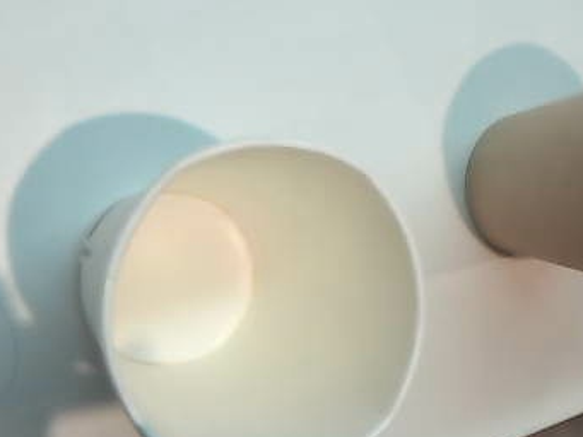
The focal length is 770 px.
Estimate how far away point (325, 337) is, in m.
0.21
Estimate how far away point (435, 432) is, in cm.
29.8
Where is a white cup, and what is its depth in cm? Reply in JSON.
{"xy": [252, 285], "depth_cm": 25.2}
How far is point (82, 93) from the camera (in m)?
0.22
